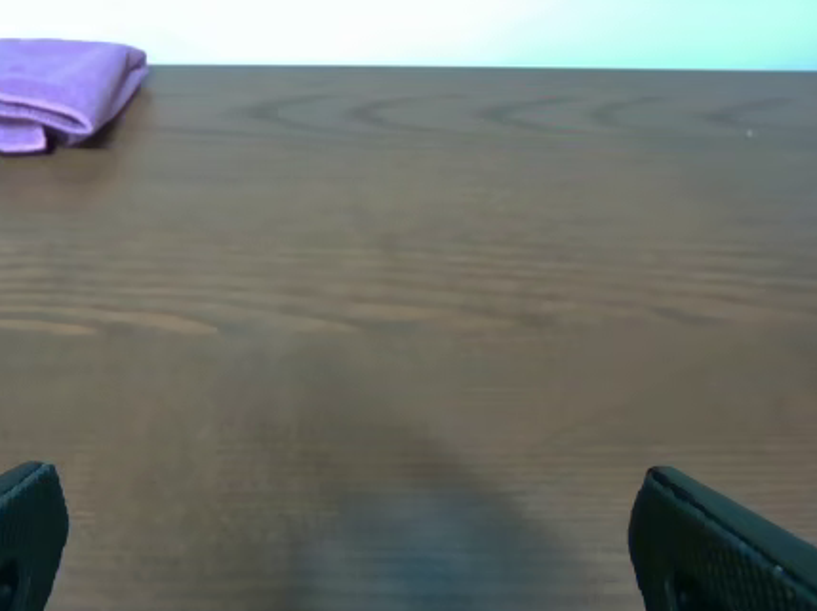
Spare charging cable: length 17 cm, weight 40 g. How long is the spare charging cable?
17 cm
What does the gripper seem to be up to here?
It seems to be hovering open over a table, perhaps about to handle a piece of fabric.
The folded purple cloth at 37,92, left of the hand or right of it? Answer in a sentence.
Aligning the TCP with the folded purple cloth at 37,92 requires a shift to the left.
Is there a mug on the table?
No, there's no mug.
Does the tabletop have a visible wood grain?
Yes, it does.
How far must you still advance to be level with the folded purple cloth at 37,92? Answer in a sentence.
Along the gripper's pointing direction, the folded purple cloth at 37,92 lies ahead of the fingertips by 37.7 centimetres.
